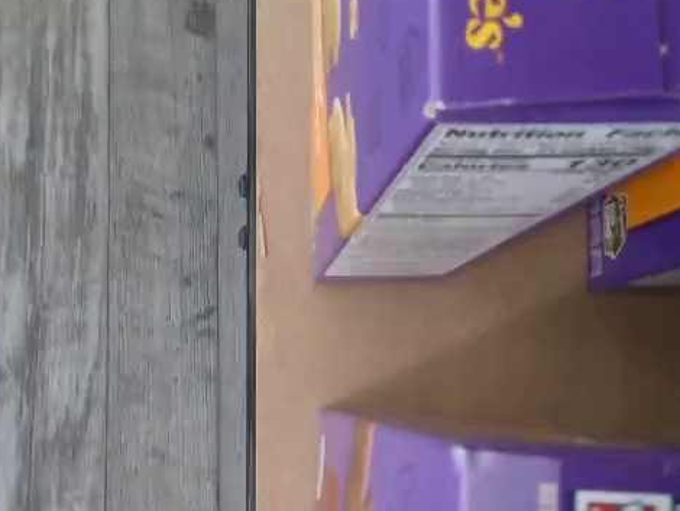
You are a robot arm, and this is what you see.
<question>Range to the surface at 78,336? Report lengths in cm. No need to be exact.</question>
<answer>37 centimeters</answer>
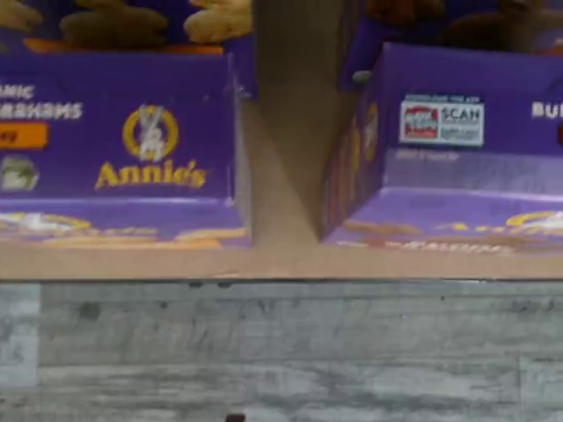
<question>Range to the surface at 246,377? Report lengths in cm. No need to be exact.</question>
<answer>41 centimeters</answer>
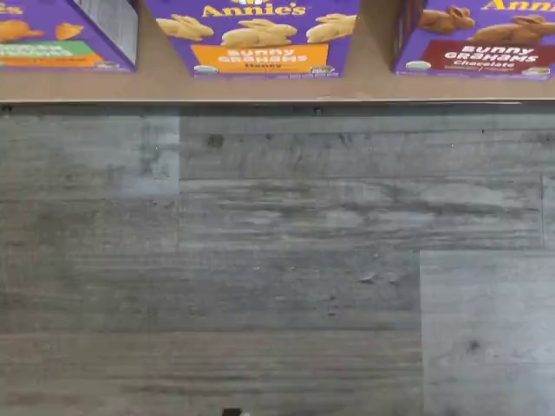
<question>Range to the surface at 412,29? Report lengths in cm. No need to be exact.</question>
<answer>39 centimeters</answer>
